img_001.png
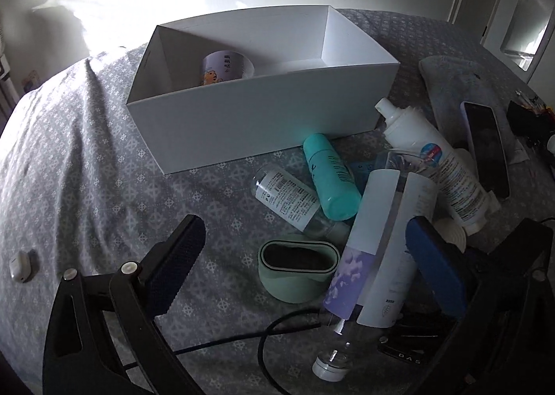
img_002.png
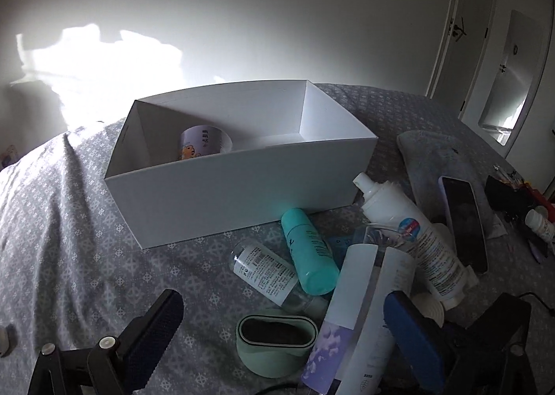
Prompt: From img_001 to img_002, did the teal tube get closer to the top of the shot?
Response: no

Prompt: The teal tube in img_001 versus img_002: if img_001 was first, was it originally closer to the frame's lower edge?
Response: no

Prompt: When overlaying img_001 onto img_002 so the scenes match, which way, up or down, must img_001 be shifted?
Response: down

